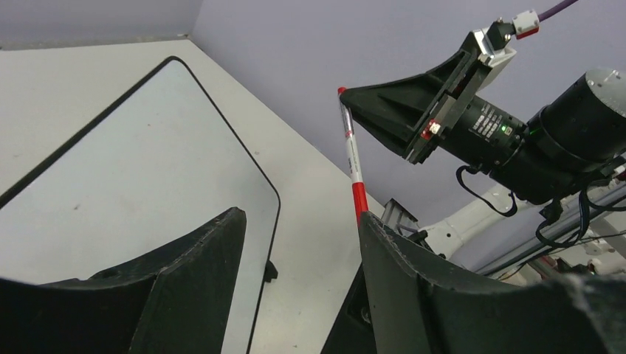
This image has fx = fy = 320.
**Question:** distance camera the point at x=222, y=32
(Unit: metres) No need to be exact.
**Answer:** About 0.86 metres.

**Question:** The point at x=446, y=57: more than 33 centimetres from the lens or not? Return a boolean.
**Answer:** True

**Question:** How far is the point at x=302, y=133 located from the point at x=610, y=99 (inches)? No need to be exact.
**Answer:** About 28 inches.

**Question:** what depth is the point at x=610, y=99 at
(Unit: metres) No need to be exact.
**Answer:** About 0.22 metres.

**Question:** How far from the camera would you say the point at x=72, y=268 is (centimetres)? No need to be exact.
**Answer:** About 24 centimetres.

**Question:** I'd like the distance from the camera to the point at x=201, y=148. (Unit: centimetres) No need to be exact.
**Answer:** About 42 centimetres.

